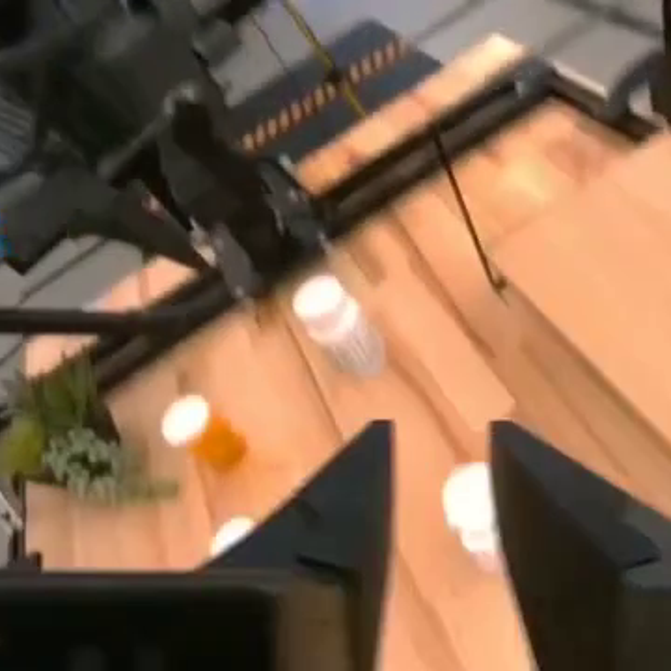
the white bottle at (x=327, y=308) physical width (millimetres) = 44
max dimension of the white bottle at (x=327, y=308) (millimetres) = 108
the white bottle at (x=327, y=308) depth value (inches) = 19.3
